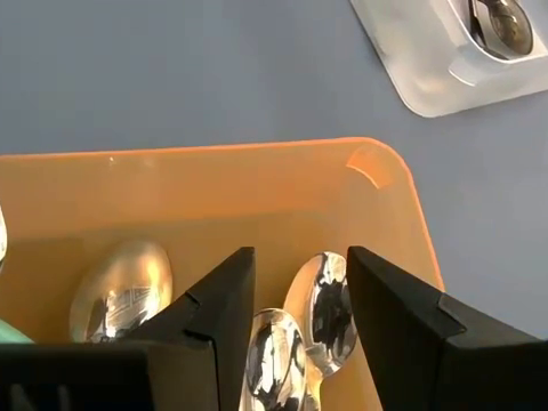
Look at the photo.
**Which of these two is further from the camera: the surface at (545, 206), the surface at (83, 188)?**
the surface at (545, 206)

**Which of these two is further from the camera: the surface at (356, 377), the surface at (143, 98)?**
the surface at (143, 98)

**camera to the surface at (328, 167) distance pls**
about 158 millimeters

**Could you tell me how far apart the surface at (143, 98) and the surface at (83, 188) really are?**
about 84 millimeters

**Find the distance between the surface at (365, 377) and the camera.**
about 180 millimeters

